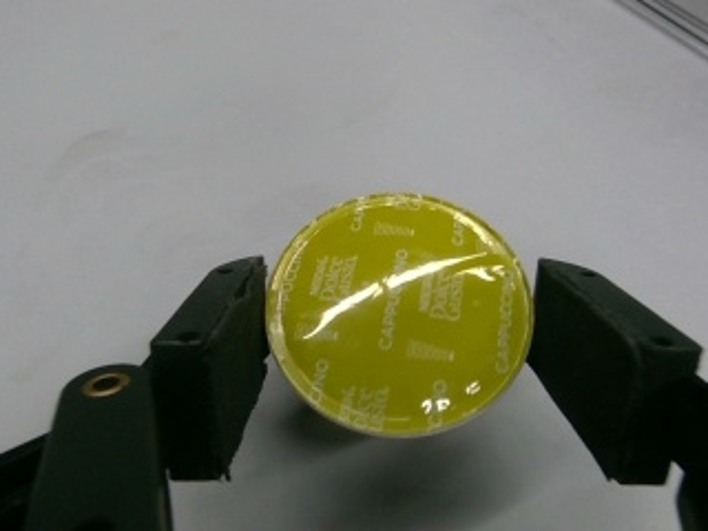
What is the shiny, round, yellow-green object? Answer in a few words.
A coffee capsule

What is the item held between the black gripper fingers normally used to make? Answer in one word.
Coffee

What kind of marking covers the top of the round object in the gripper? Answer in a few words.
Repeated pale printed words

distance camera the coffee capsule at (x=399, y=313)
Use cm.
About 9.1 cm.

